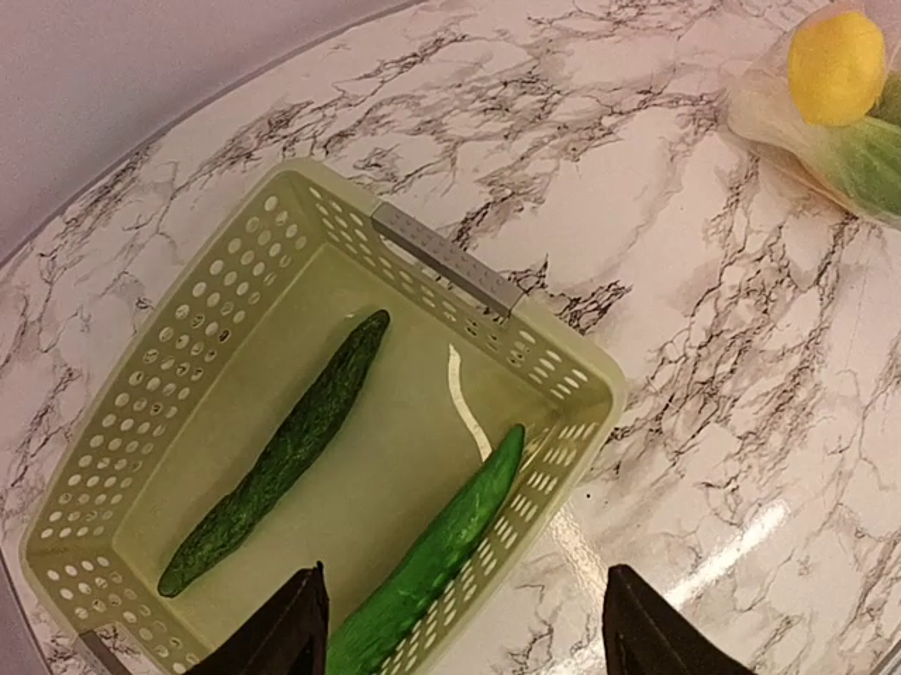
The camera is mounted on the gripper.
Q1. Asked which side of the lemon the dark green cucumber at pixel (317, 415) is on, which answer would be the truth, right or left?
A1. Left.

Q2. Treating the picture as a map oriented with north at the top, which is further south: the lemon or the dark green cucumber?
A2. The dark green cucumber.

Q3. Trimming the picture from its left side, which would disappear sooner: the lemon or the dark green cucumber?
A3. The dark green cucumber.

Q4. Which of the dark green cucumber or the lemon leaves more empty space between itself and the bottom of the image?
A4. The lemon.

